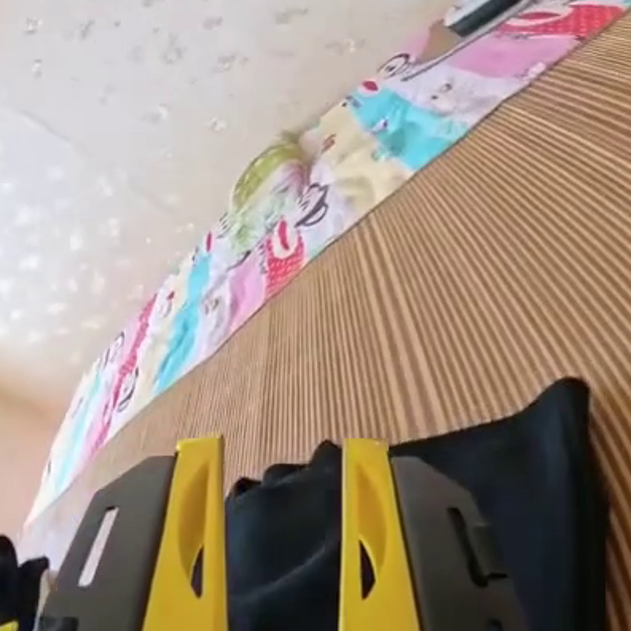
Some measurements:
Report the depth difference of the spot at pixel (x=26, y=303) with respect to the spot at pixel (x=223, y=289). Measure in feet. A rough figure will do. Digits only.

2

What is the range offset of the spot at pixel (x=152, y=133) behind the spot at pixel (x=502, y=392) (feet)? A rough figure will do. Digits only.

3

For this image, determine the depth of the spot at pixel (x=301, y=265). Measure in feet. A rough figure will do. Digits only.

2

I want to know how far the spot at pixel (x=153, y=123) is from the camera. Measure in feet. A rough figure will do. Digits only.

4

